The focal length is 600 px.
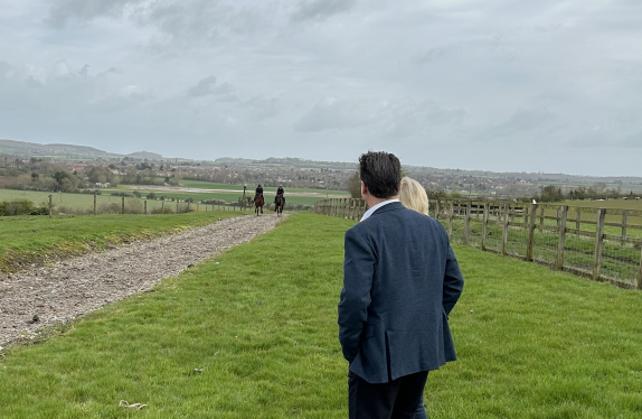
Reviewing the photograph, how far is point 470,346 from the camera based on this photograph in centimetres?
847

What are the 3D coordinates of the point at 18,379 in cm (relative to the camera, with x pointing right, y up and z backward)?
(-353, -198, -663)

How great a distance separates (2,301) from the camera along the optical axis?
11944 mm

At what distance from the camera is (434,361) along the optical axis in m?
3.78

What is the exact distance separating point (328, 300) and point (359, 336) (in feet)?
28.9

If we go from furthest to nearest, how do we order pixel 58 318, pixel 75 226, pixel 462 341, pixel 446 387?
pixel 75 226 → pixel 58 318 → pixel 462 341 → pixel 446 387

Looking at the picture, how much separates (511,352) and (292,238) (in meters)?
19.7

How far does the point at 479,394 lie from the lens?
6.54 metres

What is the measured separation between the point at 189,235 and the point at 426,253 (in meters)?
29.8

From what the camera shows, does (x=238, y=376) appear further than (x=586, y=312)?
No

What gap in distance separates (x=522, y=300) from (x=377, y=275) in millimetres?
9132

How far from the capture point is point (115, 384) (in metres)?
6.61

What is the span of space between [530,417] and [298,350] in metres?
3.48

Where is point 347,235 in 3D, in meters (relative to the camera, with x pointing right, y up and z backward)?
(0.16, -0.16, -3.68)

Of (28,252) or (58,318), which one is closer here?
(58,318)

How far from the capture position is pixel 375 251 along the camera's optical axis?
12.0 ft

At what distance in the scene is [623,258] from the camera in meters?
15.4

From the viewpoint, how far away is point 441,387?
689 cm

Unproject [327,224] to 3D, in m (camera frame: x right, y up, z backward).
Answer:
(0.38, -1.07, -41.20)

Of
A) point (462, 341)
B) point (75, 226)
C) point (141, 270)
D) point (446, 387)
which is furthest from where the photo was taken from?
point (75, 226)

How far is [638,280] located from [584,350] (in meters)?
6.16

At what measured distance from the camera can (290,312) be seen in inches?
446

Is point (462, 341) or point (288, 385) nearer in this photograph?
point (288, 385)
